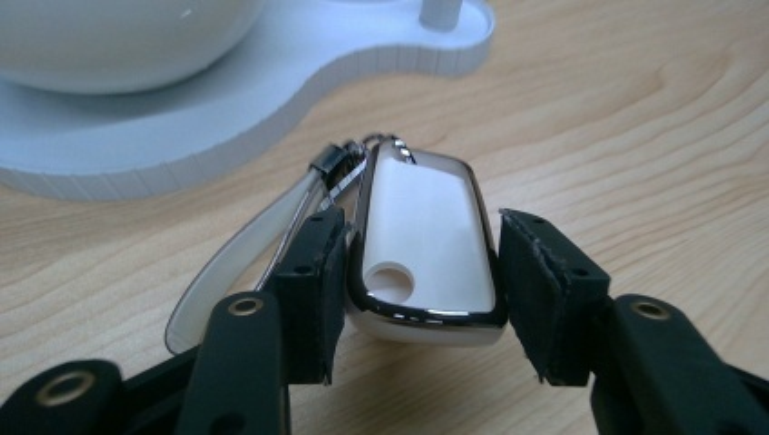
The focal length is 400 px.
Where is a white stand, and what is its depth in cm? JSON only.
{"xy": [116, 147], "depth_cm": 14.7}
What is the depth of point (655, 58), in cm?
21.9
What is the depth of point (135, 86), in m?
0.14
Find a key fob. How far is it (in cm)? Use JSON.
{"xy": [425, 294], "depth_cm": 8.8}
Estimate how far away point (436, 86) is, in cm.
19.6
